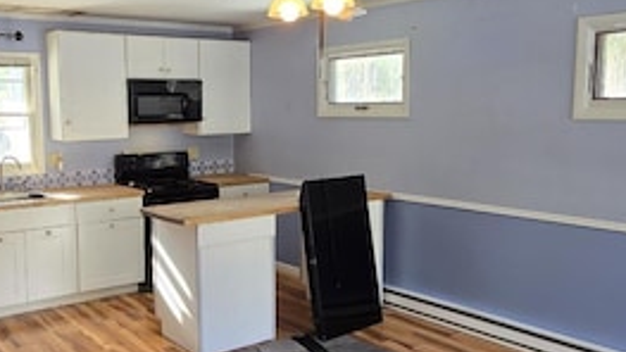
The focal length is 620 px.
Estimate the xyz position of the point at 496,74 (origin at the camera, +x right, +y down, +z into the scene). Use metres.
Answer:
(1.13, -0.64, 4.19)

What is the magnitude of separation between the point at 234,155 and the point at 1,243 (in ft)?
8.59

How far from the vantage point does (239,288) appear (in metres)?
3.91

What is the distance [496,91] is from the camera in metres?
4.20

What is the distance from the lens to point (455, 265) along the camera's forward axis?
14.7 feet

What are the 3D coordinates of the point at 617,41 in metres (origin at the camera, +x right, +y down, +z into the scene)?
(1.65, -0.74, 3.72)

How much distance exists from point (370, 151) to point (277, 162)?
1170mm

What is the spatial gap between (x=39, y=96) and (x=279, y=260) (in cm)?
256

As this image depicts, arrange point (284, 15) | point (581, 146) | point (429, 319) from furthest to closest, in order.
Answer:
point (429, 319) → point (581, 146) → point (284, 15)

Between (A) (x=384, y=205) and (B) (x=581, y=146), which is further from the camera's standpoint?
(A) (x=384, y=205)

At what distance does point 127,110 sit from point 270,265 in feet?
6.83

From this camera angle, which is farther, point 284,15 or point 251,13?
point 251,13

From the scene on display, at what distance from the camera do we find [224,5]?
4750 mm

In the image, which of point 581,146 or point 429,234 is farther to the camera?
point 429,234

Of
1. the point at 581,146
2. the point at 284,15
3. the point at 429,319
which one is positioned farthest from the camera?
the point at 429,319

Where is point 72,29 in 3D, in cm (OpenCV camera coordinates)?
(-206, -124, 506)

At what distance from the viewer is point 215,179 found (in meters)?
5.88

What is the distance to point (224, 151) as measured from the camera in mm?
6255

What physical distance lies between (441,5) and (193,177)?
2796mm

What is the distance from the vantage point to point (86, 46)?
4.89 metres

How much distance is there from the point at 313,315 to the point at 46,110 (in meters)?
2.74

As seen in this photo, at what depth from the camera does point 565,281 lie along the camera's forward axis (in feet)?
13.0

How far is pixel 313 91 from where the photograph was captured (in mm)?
5412
